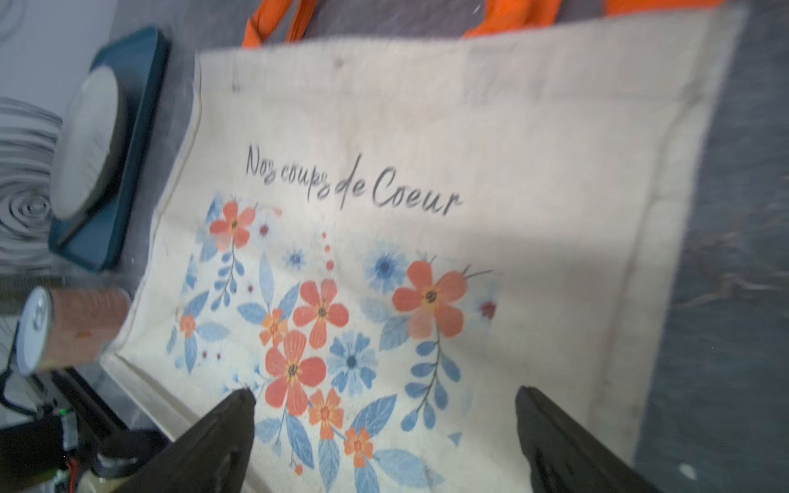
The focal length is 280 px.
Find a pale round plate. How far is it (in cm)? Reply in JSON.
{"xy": [91, 139], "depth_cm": 41.2}
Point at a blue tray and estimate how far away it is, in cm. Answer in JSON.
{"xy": [135, 55], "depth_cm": 40.4}
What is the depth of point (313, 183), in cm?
21.2
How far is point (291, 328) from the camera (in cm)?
20.3
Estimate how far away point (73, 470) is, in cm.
28.7
